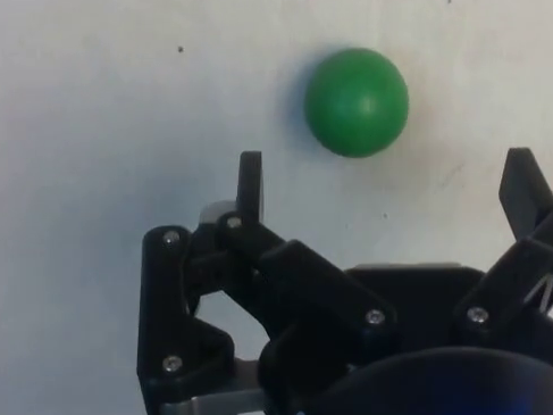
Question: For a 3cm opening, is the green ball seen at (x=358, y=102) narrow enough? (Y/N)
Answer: N

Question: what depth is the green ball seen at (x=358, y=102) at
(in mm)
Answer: The distance from the camera to the green ball seen at (x=358, y=102) is 270mm.

